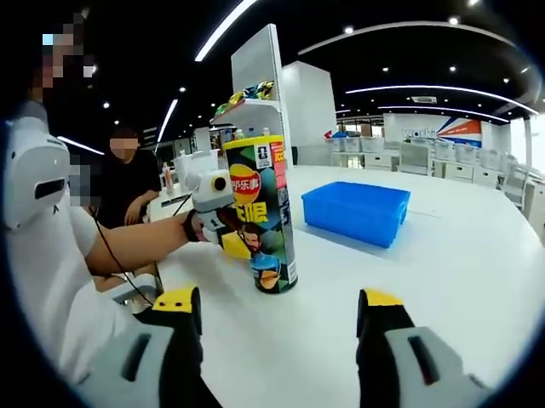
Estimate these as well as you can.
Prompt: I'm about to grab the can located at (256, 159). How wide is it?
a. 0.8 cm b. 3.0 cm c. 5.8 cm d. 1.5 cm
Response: c

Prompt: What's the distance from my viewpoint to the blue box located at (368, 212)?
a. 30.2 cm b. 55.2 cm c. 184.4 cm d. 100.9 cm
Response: a

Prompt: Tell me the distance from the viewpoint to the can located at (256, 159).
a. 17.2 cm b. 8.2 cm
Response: a

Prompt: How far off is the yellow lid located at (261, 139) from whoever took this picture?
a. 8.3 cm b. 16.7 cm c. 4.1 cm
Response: b

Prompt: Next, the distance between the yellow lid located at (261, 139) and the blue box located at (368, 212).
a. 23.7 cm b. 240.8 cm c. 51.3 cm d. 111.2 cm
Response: a

